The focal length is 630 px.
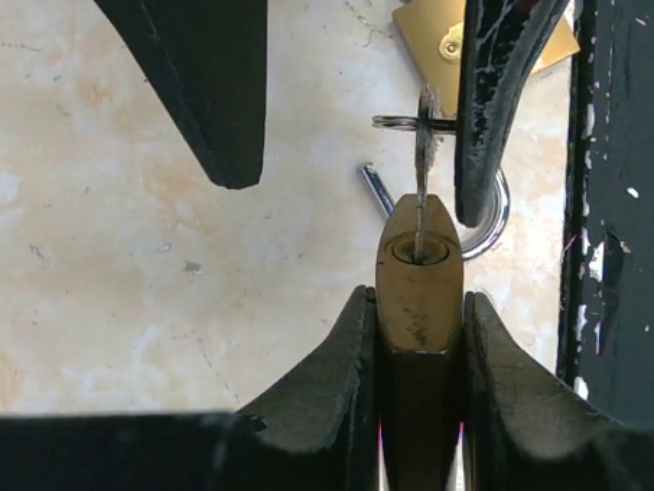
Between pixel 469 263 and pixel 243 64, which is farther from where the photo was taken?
pixel 469 263

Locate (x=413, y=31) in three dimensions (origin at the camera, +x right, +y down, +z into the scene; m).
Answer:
(0.036, -0.090, 0.257)

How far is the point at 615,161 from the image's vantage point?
268mm

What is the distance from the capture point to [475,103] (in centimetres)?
8.9

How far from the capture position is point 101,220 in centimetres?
28.3

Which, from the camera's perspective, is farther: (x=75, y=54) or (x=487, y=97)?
(x=75, y=54)

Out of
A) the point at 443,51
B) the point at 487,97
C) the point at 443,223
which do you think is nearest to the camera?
the point at 487,97

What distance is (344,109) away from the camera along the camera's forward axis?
0.899 feet

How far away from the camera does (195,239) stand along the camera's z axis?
0.925 ft

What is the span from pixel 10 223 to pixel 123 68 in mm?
81

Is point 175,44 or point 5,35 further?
point 5,35

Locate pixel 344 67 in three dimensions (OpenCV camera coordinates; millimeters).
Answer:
(8, -78, 273)

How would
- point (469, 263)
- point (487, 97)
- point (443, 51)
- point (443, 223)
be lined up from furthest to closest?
point (469, 263), point (443, 51), point (443, 223), point (487, 97)

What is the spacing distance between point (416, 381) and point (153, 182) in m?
0.207

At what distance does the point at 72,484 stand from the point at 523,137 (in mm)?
263

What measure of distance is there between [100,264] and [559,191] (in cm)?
20.4

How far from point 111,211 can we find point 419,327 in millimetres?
209

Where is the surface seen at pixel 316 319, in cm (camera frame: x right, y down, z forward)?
(-0.3, 3.3, 28.3)

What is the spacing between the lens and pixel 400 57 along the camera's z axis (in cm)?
27.1

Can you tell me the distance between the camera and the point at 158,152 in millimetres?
280

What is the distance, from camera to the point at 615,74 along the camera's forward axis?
0.265 meters

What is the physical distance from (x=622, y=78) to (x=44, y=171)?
256 mm

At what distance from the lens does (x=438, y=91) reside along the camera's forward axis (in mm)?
256
